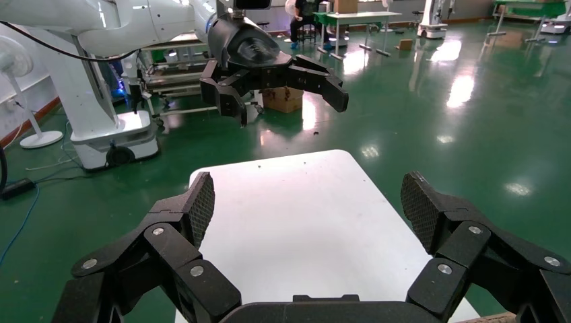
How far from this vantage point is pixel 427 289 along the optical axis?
7.2 cm

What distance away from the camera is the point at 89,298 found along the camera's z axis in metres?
0.073

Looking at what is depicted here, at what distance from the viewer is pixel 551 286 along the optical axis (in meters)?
0.078

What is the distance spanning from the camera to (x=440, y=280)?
7.4cm
